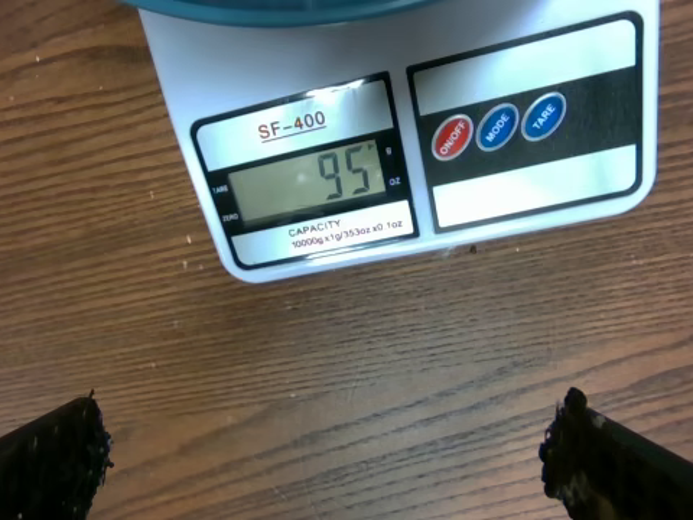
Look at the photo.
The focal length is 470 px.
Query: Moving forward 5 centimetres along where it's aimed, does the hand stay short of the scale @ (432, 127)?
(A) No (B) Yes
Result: (B)
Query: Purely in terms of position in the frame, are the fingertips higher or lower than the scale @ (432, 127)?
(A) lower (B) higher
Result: (A)
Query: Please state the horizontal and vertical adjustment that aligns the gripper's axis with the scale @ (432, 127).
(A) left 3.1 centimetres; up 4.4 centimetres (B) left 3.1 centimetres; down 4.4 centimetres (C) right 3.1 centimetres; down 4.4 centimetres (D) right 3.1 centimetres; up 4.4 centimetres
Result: (D)
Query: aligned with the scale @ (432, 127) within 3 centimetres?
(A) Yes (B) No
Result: (B)
